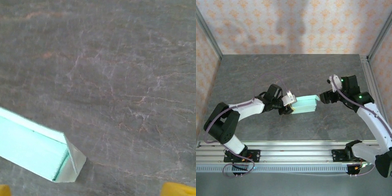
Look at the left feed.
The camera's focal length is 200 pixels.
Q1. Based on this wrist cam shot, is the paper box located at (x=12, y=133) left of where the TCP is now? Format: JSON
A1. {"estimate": true}

